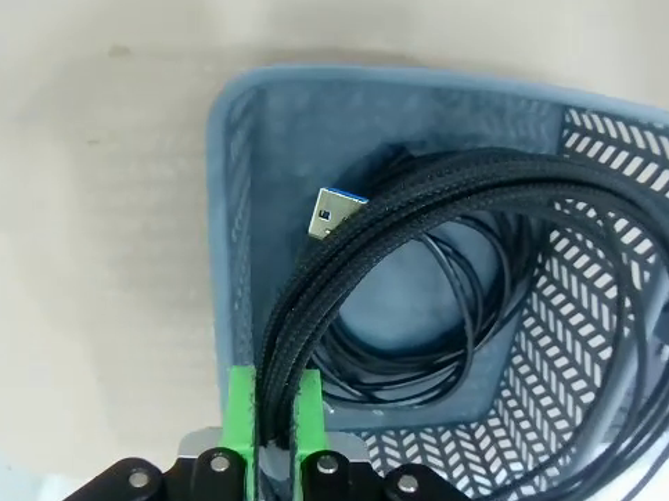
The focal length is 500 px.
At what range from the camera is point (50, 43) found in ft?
0.82

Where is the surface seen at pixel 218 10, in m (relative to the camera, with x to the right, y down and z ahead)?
(-0.065, -0.137, 0.259)

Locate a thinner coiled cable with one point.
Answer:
[428,359]

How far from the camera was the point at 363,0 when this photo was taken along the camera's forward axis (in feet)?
0.87

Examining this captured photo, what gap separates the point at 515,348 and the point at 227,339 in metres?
0.26

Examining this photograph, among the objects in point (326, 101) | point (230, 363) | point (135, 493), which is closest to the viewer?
point (135, 493)

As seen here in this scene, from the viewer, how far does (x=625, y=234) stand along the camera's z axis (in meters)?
0.25

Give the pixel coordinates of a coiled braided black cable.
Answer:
[456,184]

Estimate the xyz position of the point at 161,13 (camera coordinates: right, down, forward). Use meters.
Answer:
(-0.098, -0.137, 0.255)

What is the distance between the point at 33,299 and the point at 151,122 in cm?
16.2

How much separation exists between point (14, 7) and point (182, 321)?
24.2cm

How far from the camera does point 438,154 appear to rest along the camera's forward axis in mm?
302

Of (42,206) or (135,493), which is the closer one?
(135,493)

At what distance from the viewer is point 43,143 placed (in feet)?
0.91

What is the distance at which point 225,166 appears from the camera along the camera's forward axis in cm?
17.4

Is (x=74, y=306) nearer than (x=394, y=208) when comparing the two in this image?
No

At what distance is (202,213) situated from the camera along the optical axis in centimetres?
31.1

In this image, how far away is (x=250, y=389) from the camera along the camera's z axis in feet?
0.42

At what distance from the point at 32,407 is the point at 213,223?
12.46 inches
